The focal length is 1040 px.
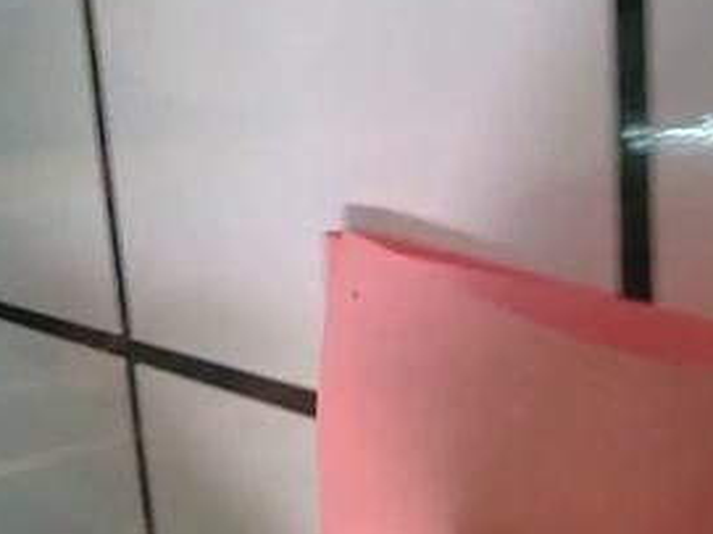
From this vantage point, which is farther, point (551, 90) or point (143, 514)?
point (143, 514)

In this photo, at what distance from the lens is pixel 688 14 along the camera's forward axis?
0.084 metres

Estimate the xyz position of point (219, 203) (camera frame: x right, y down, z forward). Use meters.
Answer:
(-0.018, -0.009, 0.143)

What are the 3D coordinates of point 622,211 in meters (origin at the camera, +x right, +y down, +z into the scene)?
(0.024, -0.005, 0.092)

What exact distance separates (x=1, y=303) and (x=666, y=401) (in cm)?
15.6

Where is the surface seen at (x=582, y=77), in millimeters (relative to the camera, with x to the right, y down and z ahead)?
(21, -17, 93)

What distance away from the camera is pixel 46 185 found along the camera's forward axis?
18.6 centimetres

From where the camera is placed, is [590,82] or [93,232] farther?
[93,232]

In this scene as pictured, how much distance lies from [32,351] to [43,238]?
26mm

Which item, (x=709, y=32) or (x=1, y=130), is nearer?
(x=709, y=32)

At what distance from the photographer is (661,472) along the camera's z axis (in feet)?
0.293

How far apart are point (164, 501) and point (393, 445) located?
0.215 feet

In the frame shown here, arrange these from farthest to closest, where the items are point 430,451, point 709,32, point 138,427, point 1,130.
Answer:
point 1,130 > point 138,427 > point 430,451 > point 709,32

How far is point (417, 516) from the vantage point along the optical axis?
0.117m

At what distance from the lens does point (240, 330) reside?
145 millimetres

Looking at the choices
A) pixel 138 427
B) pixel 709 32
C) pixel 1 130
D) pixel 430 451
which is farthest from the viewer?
pixel 1 130

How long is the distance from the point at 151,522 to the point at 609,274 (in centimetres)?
10.9

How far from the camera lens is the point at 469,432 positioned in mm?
108

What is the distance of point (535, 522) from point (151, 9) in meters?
0.090

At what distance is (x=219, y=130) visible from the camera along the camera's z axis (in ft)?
0.460

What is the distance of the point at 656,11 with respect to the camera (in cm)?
8.6

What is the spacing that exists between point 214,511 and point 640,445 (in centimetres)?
8.6

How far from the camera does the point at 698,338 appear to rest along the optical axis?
0.285ft
